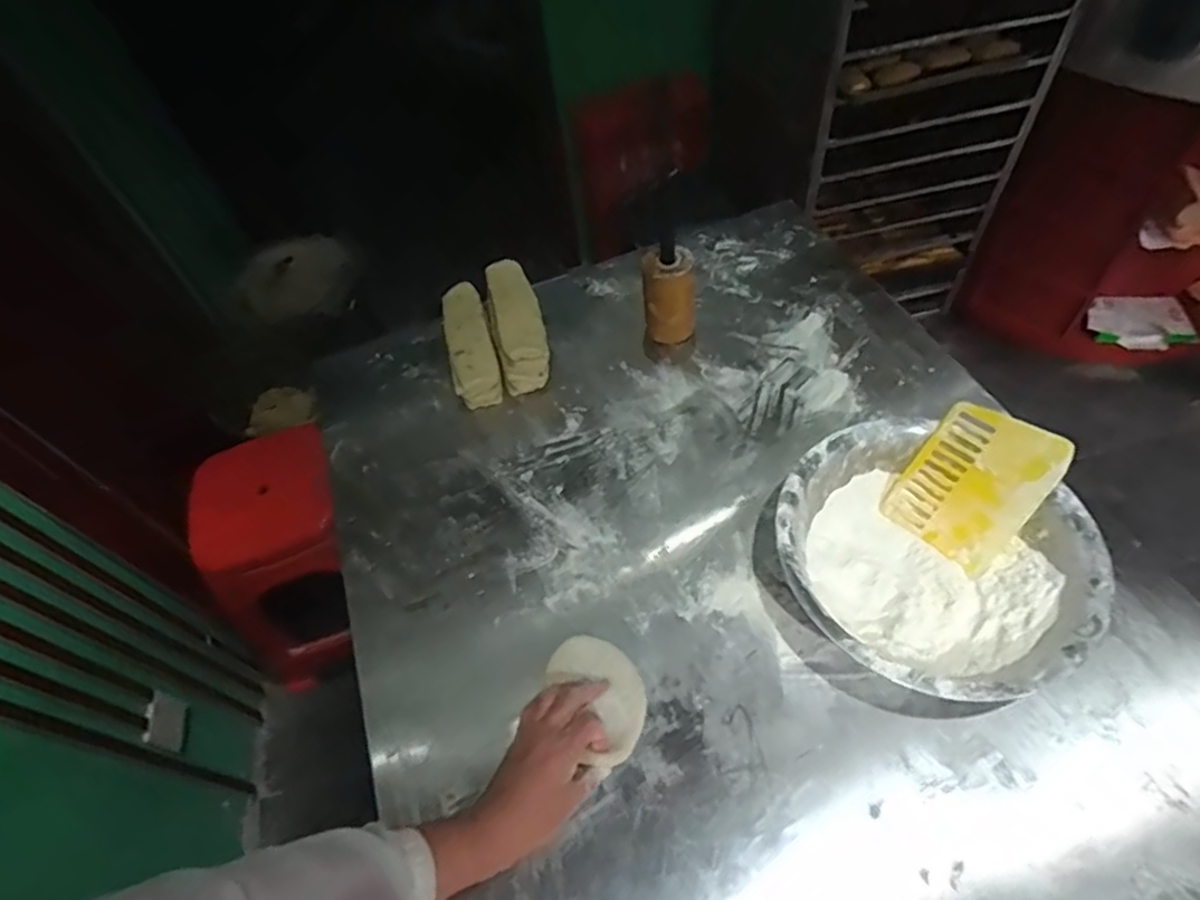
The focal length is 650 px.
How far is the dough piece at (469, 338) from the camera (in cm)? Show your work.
Endpoints: (459, 282), (482, 408)
Physical size ~ 18.0 cm
Apparent size = sqrt((482 - 459)**2 + (408 - 282)**2) = 128 px
Distance = focal length * physical size / apparent size = 650 * 18.0 / 128 = 91.4 cm
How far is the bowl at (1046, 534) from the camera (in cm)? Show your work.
Endpoints: (779, 561), (1111, 561)
Physical size ~ 32.9 cm
Apparent size = 1111 - 779 = 332 px
Distance = focal length * physical size / apparent size = 650 * 32.9 / 332 = 64.4 cm
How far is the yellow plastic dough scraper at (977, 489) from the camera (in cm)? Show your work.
Endpoints: (1029, 422), (928, 545)
Physical size ~ 16.2 cm
Apparent size = sqrt((1029 - 928)**2 + (545 - 422)**2) = 159 px
Distance = focal length * physical size / apparent size = 650 * 16.2 / 159 = 66.2 cm
